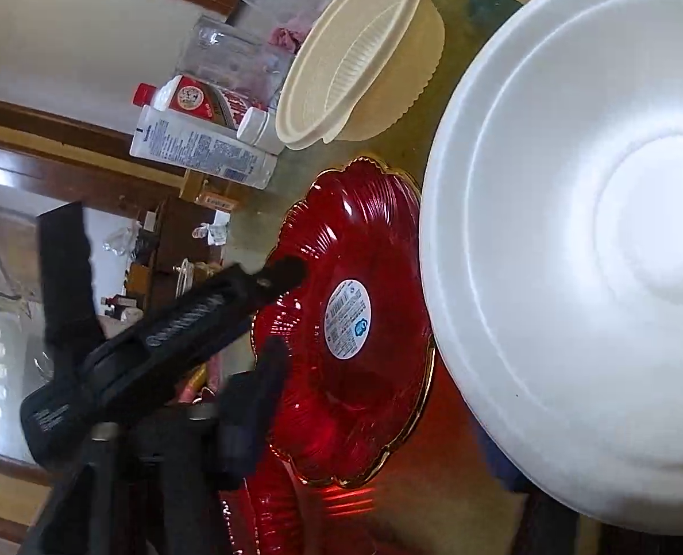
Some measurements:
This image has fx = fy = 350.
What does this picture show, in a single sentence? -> It shows a black gripper next to a red, gold-rimmed dish on a table, with a large white round plate or bowl, a cream container and some bottles around it.
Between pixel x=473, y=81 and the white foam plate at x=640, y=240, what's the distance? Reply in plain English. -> roughly 2.7 inches
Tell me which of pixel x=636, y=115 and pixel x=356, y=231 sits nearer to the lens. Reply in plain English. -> Should be pixel x=636, y=115.
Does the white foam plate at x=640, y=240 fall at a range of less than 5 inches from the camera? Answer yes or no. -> Yes.
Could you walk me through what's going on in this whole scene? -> A black gripper reaches in from the left over a table holding a shiny red scalloped dish with a gold rim and a round sticker. A big white round plate or bowl fills the right side, and a cream-colored container, a tube and some bottles sit near the top. The view is turned sideways, with a cluttered room in the background.
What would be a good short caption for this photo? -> A black gripper beside a red gold-rimmed dish on a cluttered table.
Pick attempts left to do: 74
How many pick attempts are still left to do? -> There are 74 pick attempts left to do.
